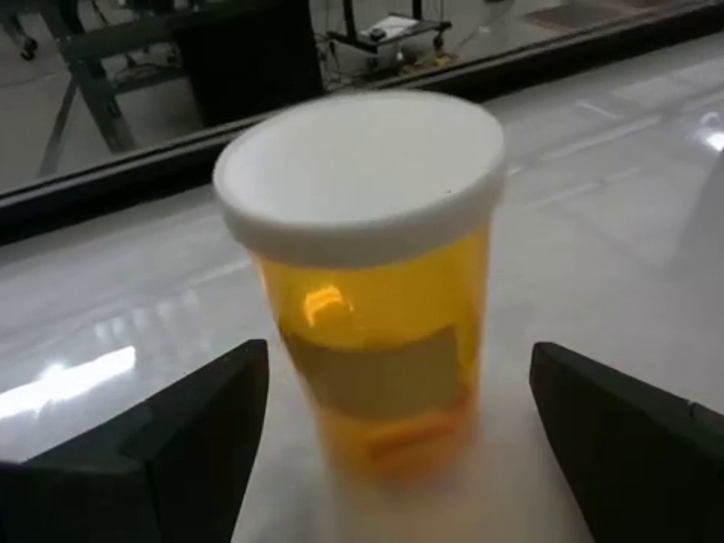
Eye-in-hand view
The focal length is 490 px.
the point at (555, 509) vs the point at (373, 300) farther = point at (555, 509)
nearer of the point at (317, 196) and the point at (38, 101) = point at (317, 196)
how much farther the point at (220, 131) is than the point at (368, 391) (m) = 0.14
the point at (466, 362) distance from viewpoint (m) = 0.10
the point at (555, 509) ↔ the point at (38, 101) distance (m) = 4.12
